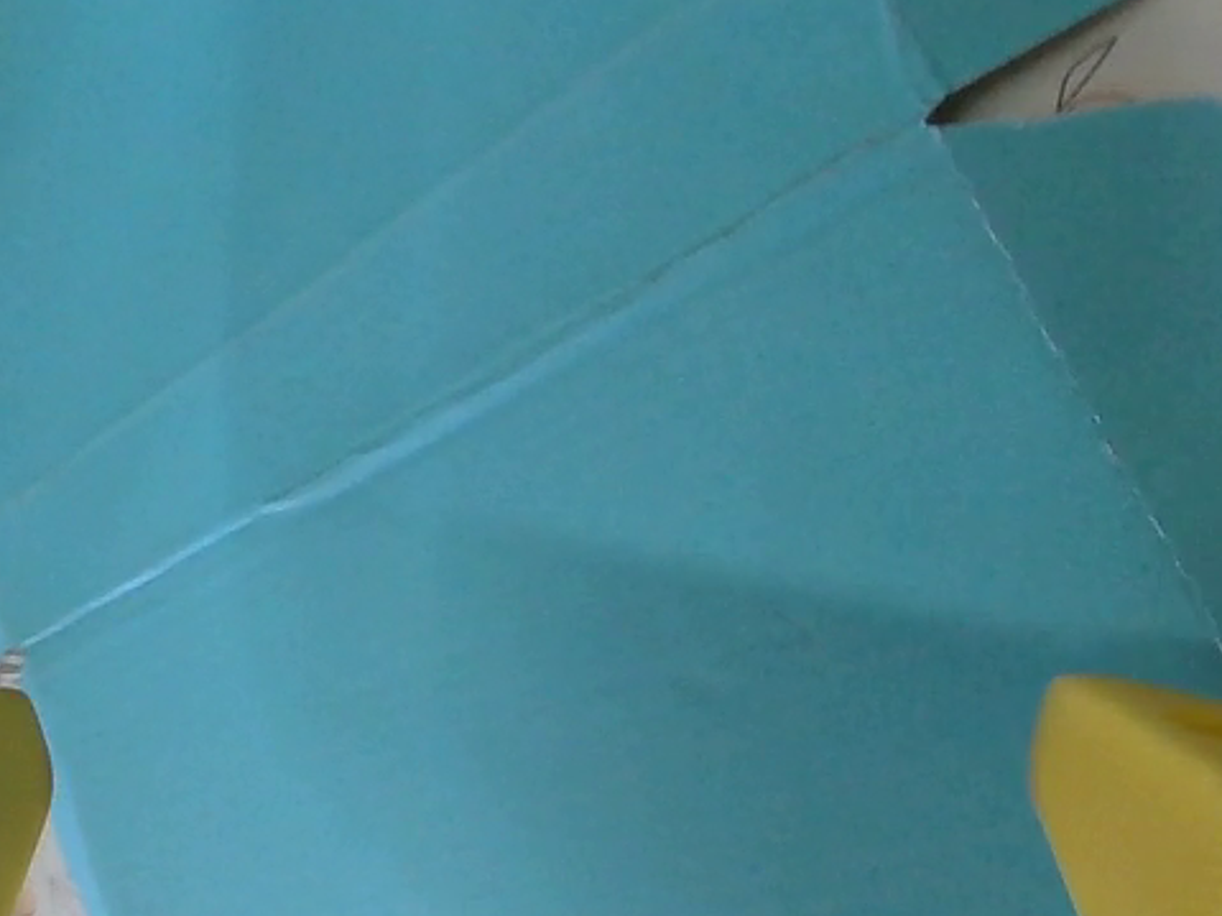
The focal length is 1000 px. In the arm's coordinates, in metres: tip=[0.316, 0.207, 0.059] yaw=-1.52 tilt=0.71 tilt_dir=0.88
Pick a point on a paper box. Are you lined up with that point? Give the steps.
Paper box: pixel (524, 440)
Where the gripper would land, going straight down: (710, 628)
Offset right in the picture ~ -0.027 m
Offset up in the picture ~ 0.023 m
Picture right, in the arm's axes = (cos(yaw), sin(yaw)) = (cos(-1.52), sin(-1.52)) = (0.051, -0.999)
Picture up, in the arm's axes = (-sin(yaw), cos(yaw)) = (0.999, 0.051)
Move = offset right * picture right + offset up * picture up = -0.027 * (0.051, -0.999) + 0.023 * (0.999, 0.051) = (0.022, 0.028) m
Goal = tip + move = (0.316, 0.207) + (0.022, 0.028) = (0.338, 0.235) m
Distance to move = sqrt(0.022**2 + 0.028**2) = 0.036 m
Lined up (within 0.02 m)? 0.036 >= 0.02, so no
